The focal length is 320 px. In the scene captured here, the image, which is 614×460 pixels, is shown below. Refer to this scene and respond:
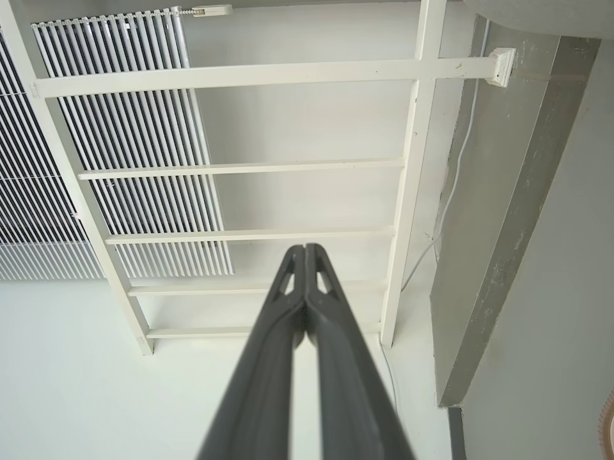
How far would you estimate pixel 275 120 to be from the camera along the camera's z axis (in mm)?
929

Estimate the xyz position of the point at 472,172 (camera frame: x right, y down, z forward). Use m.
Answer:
(0.412, -0.142, 0.784)

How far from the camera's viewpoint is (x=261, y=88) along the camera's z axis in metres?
0.88

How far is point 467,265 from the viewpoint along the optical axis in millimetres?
831

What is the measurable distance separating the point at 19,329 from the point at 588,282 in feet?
5.67

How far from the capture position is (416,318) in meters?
1.09

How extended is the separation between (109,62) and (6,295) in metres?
1.08

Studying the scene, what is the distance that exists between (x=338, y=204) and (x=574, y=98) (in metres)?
0.66

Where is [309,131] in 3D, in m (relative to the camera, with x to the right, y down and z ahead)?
(0.009, -0.299, 0.945)

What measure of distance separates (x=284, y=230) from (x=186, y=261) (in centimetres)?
40.2

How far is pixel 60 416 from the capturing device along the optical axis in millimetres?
1022

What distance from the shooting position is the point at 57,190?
98.7 cm

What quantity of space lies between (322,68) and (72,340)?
4.156 ft

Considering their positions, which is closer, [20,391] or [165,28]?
[165,28]

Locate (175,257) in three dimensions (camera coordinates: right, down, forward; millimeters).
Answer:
(-436, 91, 1018)

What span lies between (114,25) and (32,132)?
1.509ft

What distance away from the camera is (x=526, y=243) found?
691 millimetres

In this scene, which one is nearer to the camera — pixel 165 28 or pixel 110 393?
pixel 165 28

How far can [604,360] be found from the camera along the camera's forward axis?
51.1cm

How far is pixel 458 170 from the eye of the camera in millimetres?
853

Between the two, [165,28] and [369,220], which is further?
[369,220]
